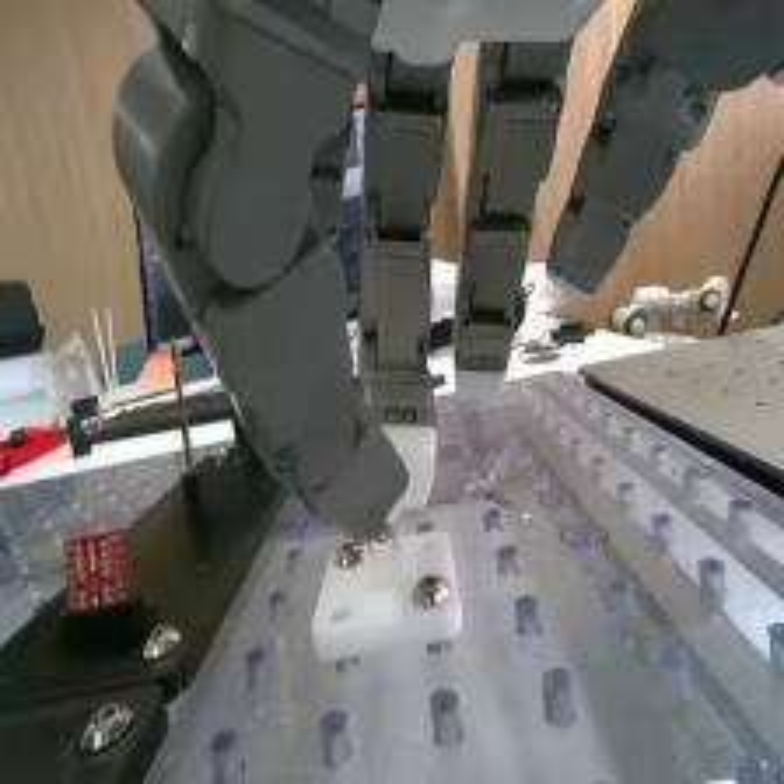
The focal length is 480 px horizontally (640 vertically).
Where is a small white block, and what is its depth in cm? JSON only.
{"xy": [369, 607], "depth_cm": 13.0}
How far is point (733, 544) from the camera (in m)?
0.136
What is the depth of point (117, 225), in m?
2.631
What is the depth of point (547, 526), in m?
0.164
